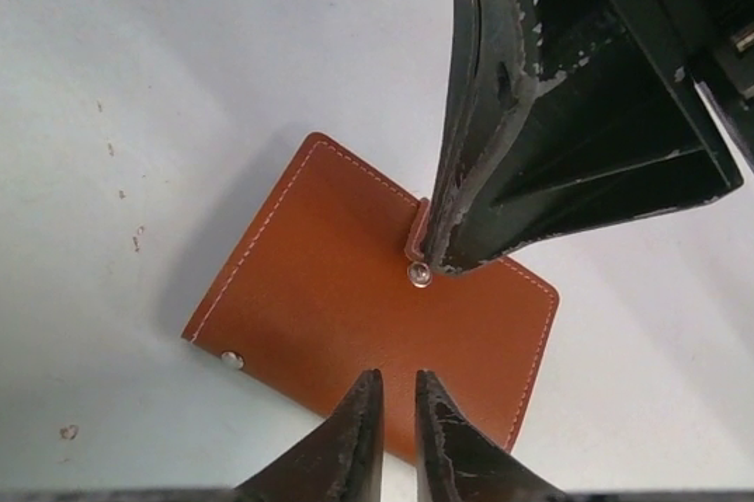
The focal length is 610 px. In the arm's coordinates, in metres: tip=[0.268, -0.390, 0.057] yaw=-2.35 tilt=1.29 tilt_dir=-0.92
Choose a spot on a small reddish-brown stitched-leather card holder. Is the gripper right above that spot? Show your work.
Small reddish-brown stitched-leather card holder: pixel (316, 313)
Where the gripper would land: (329, 419)
Gap right in the picture ≈ -0.012 m
Gap up in the picture ≈ 0.028 m
Picture right, in the arm's axes = (cos(yaw), sin(yaw)) = (cos(-2.35), sin(-2.35)) = (-0.703, -0.711)
Picture up, in the arm's axes = (-sin(yaw), cos(yaw)) = (0.711, -0.703)
Move = gap right × picture right + gap up × picture up = -0.012 × (-0.703, -0.711) + 0.028 × (0.711, -0.703) = (0.028, -0.011) m
New position = tip + move = (0.268, -0.390) + (0.028, -0.011) = (0.296, -0.401) m
Length of the move = √(0.028² + (-0.011)²) = 0.030 m
Lined up (within 0.02 m)? 0.030 ≥ 0.02, so no
